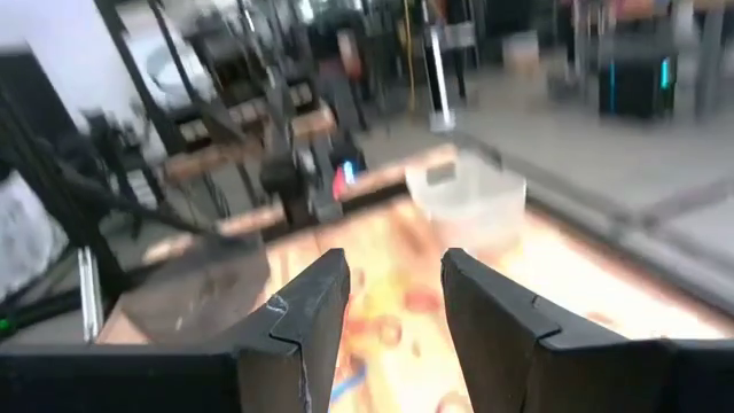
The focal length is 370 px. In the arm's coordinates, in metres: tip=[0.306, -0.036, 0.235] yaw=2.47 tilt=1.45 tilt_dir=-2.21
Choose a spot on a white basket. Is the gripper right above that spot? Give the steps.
White basket: pixel (467, 194)
Spot straight below the gripper: below the picture
Offset right in the picture: about 0.084 m
Offset up in the picture: about 0.357 m
Picture right, in the arm's axes = (cos(yaw), sin(yaw)) = (cos(2.47), sin(2.47)) = (-0.783, 0.622)
Picture up, in the arm's axes = (-sin(yaw), cos(yaw)) = (-0.622, -0.783)
Move = offset right * picture right + offset up * picture up = 0.084 * (-0.783, 0.622) + 0.357 * (-0.622, -0.783) = (-0.288, -0.227) m
New position = tip + move = (0.306, -0.036) + (-0.288, -0.227) = (0.018, -0.263) m
Distance to move = sqrt((-0.288)^2 + (-0.227)^2) = 0.367 m
Lined up (within 0.02 m)? 0.367 >= 0.02, so no
